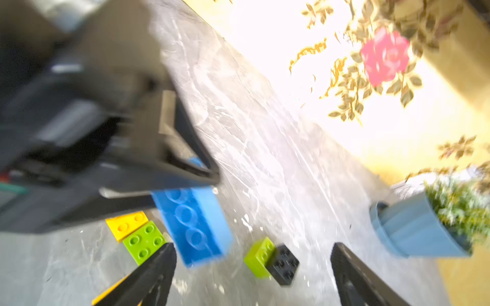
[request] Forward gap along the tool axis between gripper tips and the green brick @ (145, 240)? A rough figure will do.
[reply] The green brick @ (145, 240) is 6 cm ahead.
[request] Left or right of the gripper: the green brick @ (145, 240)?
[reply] I'm going with left.
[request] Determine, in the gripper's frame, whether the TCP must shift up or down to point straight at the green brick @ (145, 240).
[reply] Go down.
